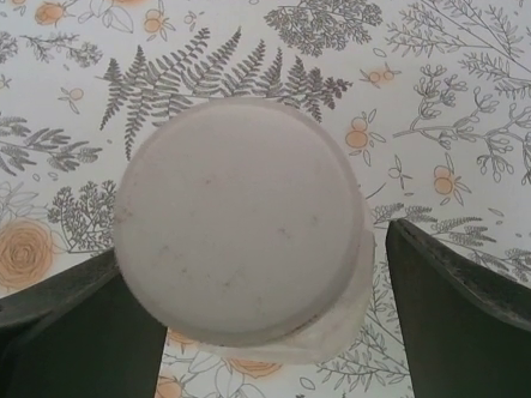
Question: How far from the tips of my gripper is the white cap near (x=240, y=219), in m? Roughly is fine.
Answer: 0.08 meters

